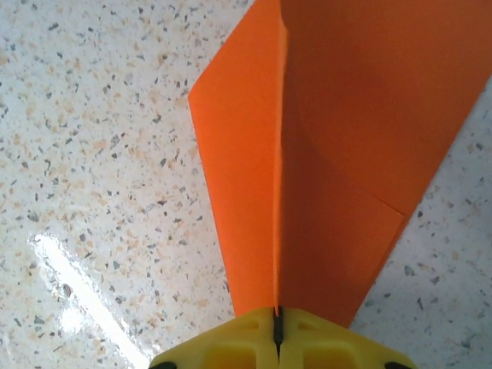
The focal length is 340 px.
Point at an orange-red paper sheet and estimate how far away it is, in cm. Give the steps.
Position in the image: (330, 105)
Endpoints: (213, 60), (428, 182)
Span in pixels = sqrt((428 - 213)^2 + (182 - 60)^2) = 247 px
Actual span: about 9.5 cm
Depth = focal length * actual span / span in pixels = 340 * 9.5 / 247 = 13.1 cm
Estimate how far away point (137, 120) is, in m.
0.129
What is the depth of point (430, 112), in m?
0.126
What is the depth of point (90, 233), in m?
0.124
